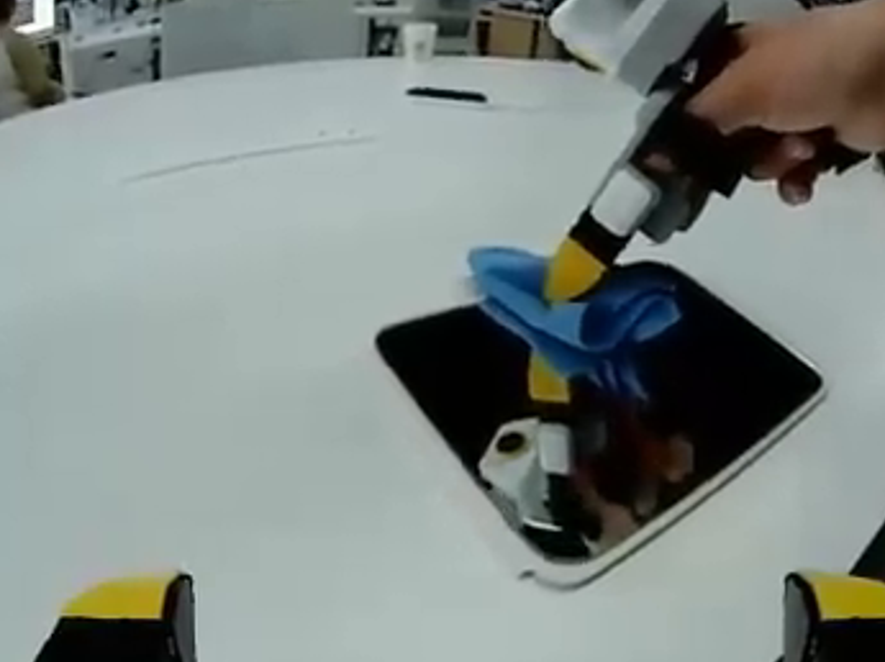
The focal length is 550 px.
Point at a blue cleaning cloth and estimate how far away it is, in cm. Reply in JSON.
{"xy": [591, 339], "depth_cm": 28.3}
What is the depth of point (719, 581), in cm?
19.8
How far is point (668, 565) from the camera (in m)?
0.203
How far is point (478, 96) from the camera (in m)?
0.816
